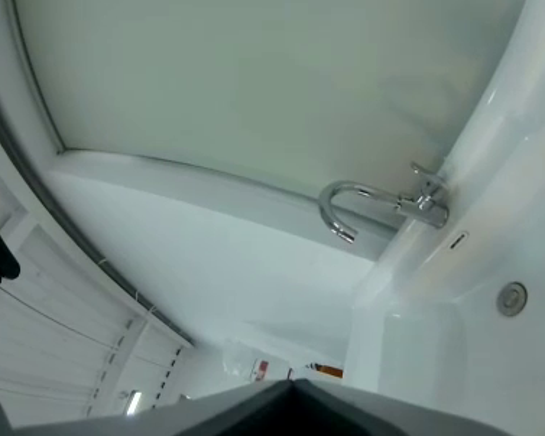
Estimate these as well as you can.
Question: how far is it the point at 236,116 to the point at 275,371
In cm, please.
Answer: 158.7cm.

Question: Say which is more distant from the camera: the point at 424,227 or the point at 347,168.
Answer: The point at 347,168.

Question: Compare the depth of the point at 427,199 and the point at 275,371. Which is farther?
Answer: The point at 275,371.

